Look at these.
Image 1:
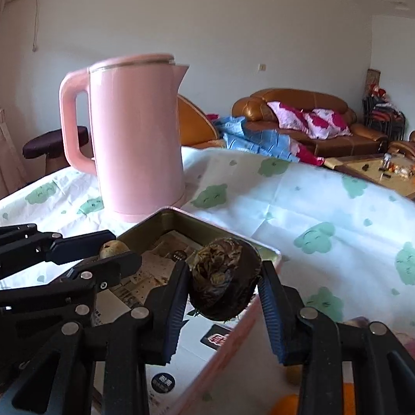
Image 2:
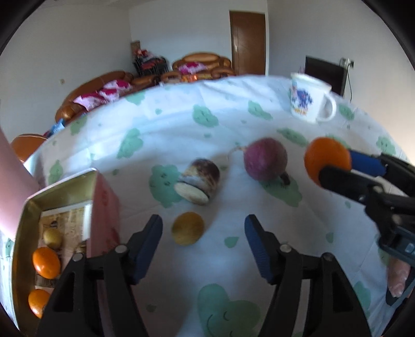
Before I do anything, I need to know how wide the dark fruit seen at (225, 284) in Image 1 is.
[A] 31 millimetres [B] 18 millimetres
[A] 31 millimetres
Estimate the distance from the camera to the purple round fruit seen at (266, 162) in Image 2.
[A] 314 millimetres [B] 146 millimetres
[B] 146 millimetres
